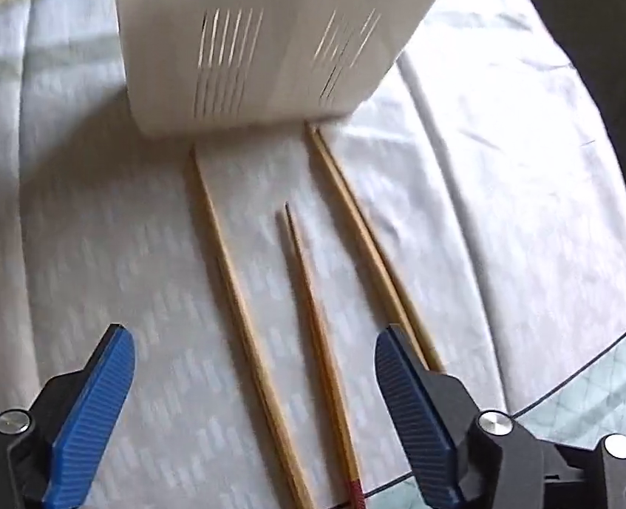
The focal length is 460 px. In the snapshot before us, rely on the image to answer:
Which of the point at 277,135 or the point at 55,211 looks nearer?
the point at 55,211

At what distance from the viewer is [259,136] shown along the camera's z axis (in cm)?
24.7

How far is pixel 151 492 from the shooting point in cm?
18.3

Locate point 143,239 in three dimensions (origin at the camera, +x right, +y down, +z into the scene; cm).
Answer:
(-8.3, -0.7, 21.4)

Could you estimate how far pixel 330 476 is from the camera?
0.683 feet

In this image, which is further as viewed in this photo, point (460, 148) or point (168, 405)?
point (460, 148)

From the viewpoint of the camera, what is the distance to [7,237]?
0.633 feet

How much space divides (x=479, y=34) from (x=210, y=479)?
371 mm

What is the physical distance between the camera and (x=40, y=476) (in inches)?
2.43

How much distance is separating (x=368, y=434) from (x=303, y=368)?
1.94 inches

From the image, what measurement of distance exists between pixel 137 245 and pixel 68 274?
0.038 m

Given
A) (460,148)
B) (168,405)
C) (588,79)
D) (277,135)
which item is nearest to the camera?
(168,405)

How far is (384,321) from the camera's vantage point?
0.238 m

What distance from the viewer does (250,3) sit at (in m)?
0.148

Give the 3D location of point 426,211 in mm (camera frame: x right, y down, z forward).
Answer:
(68, -25, 264)

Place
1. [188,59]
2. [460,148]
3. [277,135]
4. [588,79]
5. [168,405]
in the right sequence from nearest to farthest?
[188,59] < [168,405] < [277,135] < [460,148] < [588,79]

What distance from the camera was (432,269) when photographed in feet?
0.837

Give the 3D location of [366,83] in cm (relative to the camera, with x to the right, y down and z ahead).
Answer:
(3.1, -9.1, 23.3)

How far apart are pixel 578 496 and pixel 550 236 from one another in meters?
0.255

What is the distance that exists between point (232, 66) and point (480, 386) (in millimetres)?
214

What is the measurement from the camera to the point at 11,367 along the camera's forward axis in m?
0.178

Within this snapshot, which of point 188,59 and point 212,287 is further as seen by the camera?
point 212,287

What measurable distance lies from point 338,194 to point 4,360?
0.195m
